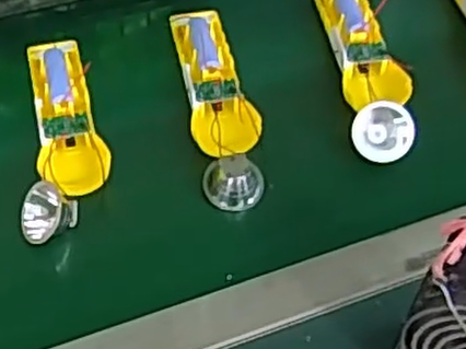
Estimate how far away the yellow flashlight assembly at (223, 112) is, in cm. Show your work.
Endpoints: (204, 10), (242, 212)
Physical span ≈ 16.6 cm
Span in the image = √((242 − 204)² + (212 − 10)²) = 206 px
Focal length ≈ 780 px
Depth = focal length × physical span ÷ span in the image = 780 × 16.6 ÷ 206 = 62.9 cm
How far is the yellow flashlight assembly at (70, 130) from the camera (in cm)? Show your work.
Endpoints: (55, 41), (46, 243)
Physical span ≈ 15.5 cm
Span in the image = √((55 − 46)² + (243 − 41)²) = 202 px
Depth = focal length × physical span ÷ span in the image = 780 × 15.5 ÷ 202 = 59.9 cm
